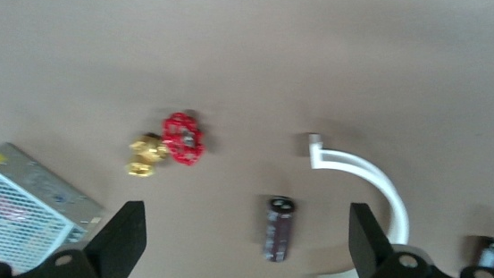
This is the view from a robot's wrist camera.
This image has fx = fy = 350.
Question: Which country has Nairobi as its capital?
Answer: Kenya

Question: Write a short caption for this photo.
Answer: Assorted hardware on a plain surface

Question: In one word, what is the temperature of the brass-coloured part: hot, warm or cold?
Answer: Unknown

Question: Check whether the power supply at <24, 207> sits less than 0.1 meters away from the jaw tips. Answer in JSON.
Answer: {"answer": false}

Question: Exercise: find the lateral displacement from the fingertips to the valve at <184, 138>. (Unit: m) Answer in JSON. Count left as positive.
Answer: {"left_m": 0.069}

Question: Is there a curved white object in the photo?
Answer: Yes, there is a curved white object on the right side.

